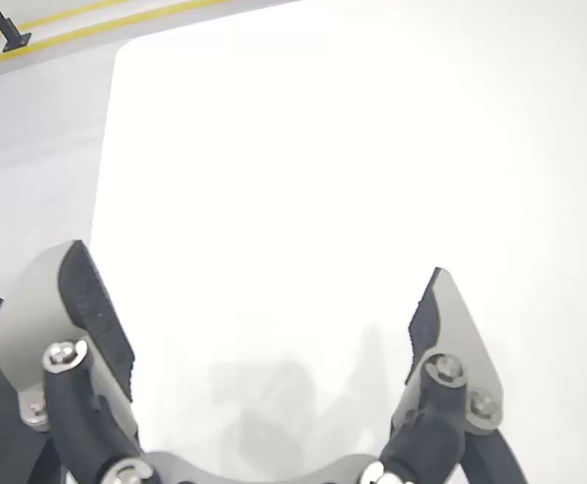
Operator: Give the depth of the spot at pixel (x=295, y=167) relative to the camera. (Unit: cm)
Robot: about 26 centimetres
Operator: Estimate the real-world distance between the spot at pixel (x=106, y=27) and the spot at pixel (x=76, y=224). (Unit: cm)
Robot: about 83 centimetres
Operator: From this vantage point, how far off is the spot at pixel (x=204, y=335) (cm)?
Robot: about 20 centimetres
Operator: Need the closer of the spot at pixel (x=76, y=224) and the spot at pixel (x=145, y=412) to the camera.
Robot: the spot at pixel (x=145, y=412)
Operator: Distance of the spot at pixel (x=571, y=347) from the lens (cm)?
Robot: about 19 centimetres
Operator: Tell me how far into the scene the spot at pixel (x=582, y=420) sits, measured from the camera. (Unit: cm)
Robot: about 17 centimetres
Operator: Please report the distance between the lens and the spot at pixel (x=106, y=27). (Unit: cm)
Robot: about 127 centimetres
